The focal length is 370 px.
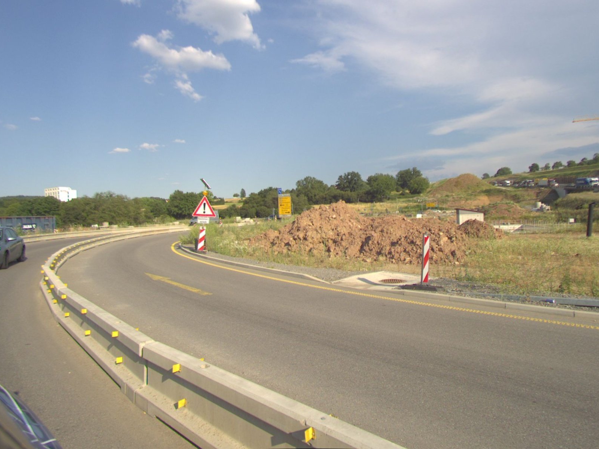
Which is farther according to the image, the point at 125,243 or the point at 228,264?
the point at 125,243

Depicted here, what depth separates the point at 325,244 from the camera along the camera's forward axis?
63.3 feet

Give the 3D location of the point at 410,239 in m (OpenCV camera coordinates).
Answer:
(4.84, 0.62, 16.07)

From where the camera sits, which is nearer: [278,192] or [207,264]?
[207,264]

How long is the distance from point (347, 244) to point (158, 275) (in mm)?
9760

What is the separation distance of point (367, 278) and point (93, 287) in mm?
6990

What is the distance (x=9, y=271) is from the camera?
43.0 ft

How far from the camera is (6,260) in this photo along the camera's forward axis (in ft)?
46.1

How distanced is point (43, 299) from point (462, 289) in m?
8.82

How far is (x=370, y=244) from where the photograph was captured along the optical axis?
1755 cm

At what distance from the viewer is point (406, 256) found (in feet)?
50.4

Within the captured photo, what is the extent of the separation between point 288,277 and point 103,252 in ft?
47.9

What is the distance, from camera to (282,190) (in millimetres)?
55464

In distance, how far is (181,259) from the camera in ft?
54.4

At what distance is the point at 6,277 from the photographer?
1172 centimetres

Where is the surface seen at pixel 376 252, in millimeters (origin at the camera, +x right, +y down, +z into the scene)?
(3520, 1257, 16918)

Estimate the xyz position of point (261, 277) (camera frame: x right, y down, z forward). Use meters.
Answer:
(-1.08, 1.48, 10.69)

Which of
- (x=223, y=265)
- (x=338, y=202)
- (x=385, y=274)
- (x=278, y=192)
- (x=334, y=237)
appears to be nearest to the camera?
(x=385, y=274)

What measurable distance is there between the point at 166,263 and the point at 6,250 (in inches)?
217

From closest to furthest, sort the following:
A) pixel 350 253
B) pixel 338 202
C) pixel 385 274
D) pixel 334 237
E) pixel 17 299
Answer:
pixel 17 299 < pixel 385 274 < pixel 350 253 < pixel 334 237 < pixel 338 202

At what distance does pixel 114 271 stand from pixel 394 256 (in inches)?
412

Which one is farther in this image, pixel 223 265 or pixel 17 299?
pixel 223 265

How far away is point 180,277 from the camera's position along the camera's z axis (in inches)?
439
